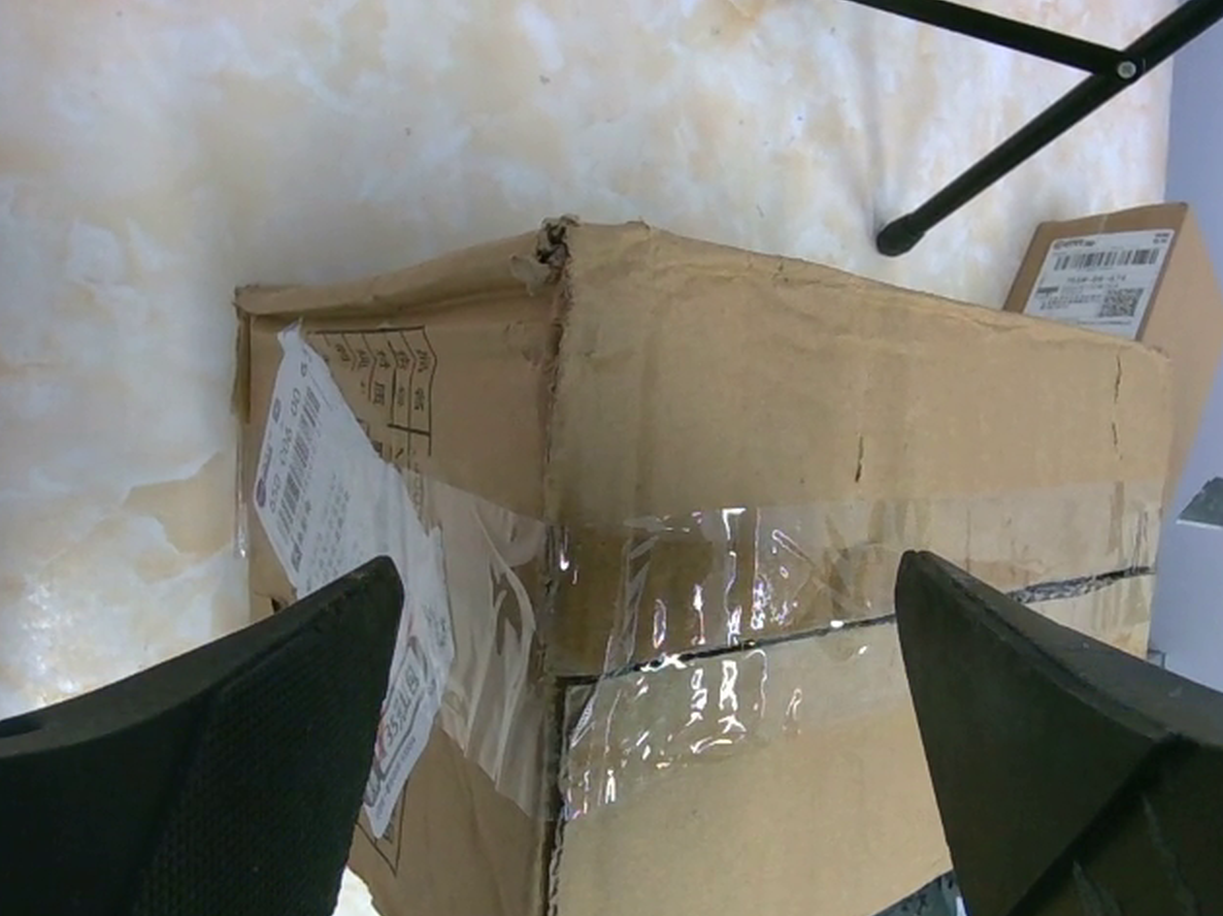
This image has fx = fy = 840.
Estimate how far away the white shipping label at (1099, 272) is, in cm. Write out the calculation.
Real span ≈ 7.5 cm
Opposite edges: (1044, 259), (1156, 286)
Apparent span = √((1156 − 1044)² + (286 − 259)²) = 115 px
Depth = focal length × real span / apparent span = 840 × 7.5 / 115 = 54.8 cm
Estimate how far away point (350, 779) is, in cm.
12.2
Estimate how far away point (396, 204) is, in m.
0.294
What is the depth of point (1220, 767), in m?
0.066
